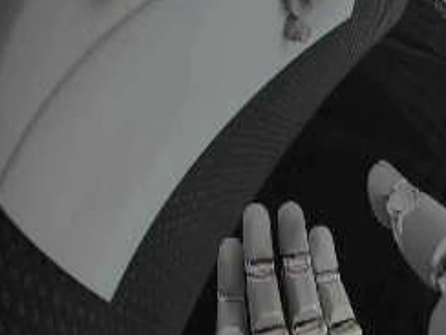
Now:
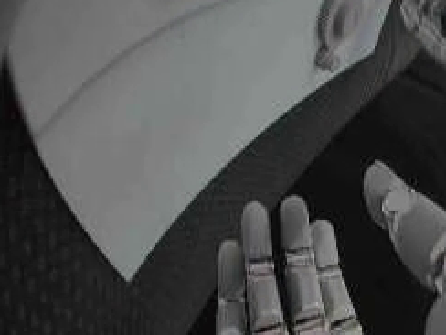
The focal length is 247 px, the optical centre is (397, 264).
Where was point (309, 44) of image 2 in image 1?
[275, 17]
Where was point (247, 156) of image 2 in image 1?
[221, 145]
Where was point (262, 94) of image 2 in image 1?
[227, 78]
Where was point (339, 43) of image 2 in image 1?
[308, 10]
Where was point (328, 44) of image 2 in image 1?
[296, 14]
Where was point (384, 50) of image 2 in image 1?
[363, 11]
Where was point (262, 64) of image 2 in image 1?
[222, 47]
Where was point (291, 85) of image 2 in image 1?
[260, 63]
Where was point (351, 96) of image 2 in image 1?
[333, 65]
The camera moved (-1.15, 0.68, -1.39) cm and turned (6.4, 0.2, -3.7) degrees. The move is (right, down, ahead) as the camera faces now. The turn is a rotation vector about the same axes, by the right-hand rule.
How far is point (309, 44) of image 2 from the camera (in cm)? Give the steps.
Same point in image 1: (275, 17)
Lens distortion: too large to triangulate
Depth by eye ≈ 18.3 cm
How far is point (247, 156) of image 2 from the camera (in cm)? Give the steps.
Same point in image 1: (221, 145)
Lens distortion: too large to triangulate
Depth by eye ≈ 20.8 cm
